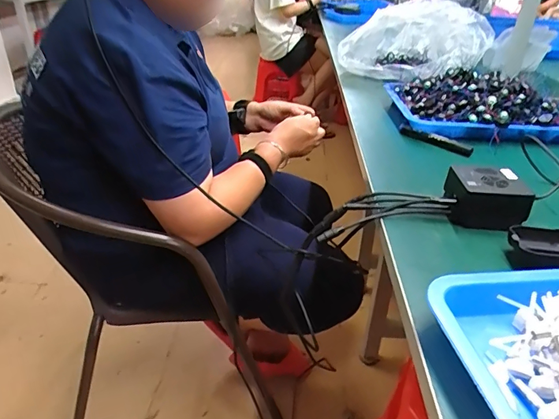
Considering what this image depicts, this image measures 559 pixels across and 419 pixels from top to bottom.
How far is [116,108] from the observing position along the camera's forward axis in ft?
2.16

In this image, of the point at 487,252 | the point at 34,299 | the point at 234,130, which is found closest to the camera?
the point at 487,252

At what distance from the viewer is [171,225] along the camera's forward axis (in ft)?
2.45

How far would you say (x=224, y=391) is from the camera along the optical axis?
116.7 centimetres

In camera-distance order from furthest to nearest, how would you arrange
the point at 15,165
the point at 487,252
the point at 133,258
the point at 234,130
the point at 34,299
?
the point at 34,299
the point at 234,130
the point at 15,165
the point at 133,258
the point at 487,252

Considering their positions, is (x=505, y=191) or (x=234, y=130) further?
(x=234, y=130)

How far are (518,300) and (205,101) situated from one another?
0.53 metres

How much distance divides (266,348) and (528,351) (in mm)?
921

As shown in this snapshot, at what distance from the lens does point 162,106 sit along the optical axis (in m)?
0.64

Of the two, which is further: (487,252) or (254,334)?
(254,334)

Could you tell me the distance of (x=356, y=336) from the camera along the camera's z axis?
1.32 m

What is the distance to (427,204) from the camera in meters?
0.52

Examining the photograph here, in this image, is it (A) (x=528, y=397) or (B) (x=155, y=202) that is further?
(B) (x=155, y=202)

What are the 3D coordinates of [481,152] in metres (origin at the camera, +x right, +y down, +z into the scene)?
(0.332, -0.094, 0.718)

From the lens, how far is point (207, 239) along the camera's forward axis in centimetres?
77.7

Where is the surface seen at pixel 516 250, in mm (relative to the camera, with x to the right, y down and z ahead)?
(251, 44, 462)

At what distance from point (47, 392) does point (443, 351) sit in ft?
4.63

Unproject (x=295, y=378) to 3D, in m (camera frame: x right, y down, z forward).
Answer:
(0.043, 0.455, 1.176)

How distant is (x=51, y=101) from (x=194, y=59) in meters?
0.27

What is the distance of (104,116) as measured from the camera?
64.0 centimetres

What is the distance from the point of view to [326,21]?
244.8 centimetres

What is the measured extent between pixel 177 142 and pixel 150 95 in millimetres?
80

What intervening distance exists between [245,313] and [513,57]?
0.97 m
